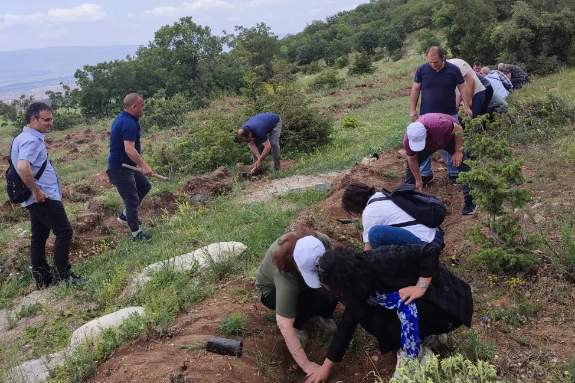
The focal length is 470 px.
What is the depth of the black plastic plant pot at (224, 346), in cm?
311.5
